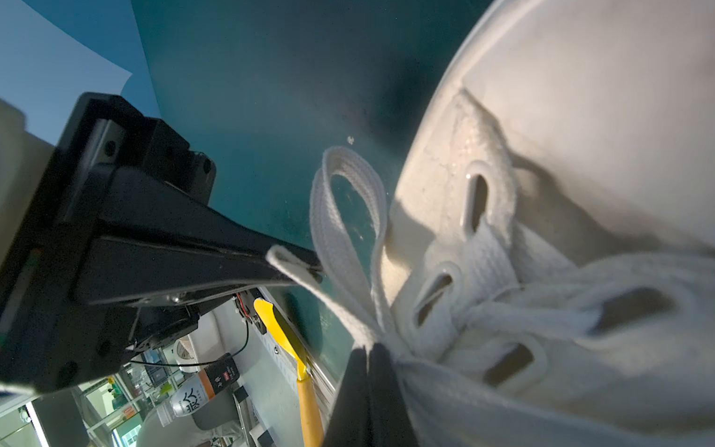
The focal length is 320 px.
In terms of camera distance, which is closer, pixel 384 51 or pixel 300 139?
pixel 384 51

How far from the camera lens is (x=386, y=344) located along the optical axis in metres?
0.097

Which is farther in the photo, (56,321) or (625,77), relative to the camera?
(56,321)

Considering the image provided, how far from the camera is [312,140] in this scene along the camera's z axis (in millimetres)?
209

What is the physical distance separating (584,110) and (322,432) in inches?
3.13

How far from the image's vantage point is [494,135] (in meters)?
0.071

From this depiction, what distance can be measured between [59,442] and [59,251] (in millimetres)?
1109

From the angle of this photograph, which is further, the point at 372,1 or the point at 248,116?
the point at 248,116

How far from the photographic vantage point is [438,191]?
9.3 centimetres

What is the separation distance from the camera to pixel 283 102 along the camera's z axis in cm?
21.9

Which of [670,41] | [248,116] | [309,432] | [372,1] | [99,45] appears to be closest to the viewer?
[670,41]

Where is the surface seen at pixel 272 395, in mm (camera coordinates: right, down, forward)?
(-153, 286, 619)

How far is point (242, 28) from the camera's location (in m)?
0.222

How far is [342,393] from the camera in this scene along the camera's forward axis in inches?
3.02

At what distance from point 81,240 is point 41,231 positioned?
0.041ft

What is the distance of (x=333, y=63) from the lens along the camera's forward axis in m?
0.165

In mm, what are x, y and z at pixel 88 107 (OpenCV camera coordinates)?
(-108, -44, 124)

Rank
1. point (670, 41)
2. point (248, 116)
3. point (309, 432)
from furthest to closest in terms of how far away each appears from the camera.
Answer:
point (248, 116) → point (309, 432) → point (670, 41)

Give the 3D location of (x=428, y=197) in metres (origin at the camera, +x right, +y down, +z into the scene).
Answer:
(0.022, -0.008, 0.097)

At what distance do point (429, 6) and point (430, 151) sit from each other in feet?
0.204

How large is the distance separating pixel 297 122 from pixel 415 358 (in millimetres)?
175

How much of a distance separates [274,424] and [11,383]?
2.278ft

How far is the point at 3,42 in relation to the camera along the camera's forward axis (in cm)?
42.0
